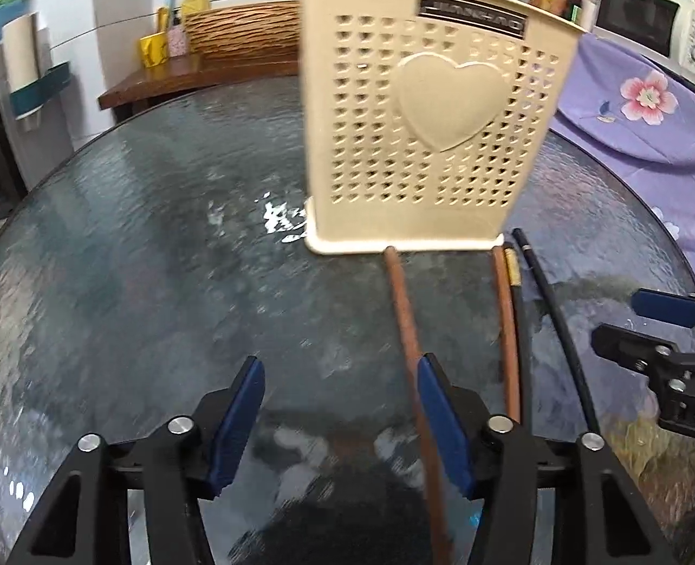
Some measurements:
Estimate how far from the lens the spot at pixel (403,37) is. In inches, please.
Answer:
about 4.3 inches
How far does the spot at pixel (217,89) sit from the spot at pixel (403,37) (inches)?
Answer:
about 18.6 inches
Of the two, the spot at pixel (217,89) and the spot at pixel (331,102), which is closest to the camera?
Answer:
the spot at pixel (331,102)
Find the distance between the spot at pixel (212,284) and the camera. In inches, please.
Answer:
about 7.2 inches
